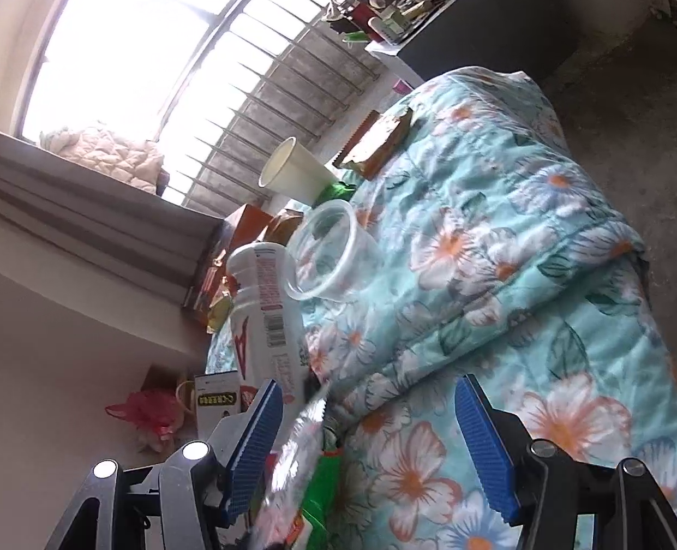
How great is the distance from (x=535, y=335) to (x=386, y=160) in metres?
0.247

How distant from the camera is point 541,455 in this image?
0.062m

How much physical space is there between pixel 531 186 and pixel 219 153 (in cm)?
239.3

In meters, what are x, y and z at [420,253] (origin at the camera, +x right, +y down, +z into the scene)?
(0.060, -0.016, 0.242)

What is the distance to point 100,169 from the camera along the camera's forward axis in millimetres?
1490

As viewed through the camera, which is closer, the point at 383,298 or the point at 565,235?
the point at 565,235

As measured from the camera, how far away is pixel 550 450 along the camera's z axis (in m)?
0.063

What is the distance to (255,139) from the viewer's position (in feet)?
7.207

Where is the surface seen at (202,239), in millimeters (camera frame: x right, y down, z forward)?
(-658, -177, 1532)

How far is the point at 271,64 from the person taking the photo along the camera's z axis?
72.71 inches

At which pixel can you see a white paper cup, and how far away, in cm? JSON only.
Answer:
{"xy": [293, 171], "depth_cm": 38.8}

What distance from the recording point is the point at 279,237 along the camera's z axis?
46.9 cm

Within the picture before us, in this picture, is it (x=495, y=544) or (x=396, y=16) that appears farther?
(x=396, y=16)

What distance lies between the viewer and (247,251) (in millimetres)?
290

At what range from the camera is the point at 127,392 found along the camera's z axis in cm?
133.4

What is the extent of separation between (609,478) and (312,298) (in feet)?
1.067

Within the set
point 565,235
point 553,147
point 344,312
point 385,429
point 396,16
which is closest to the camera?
point 565,235

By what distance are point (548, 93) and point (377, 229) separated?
0.962m

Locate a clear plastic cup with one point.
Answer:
(327, 252)
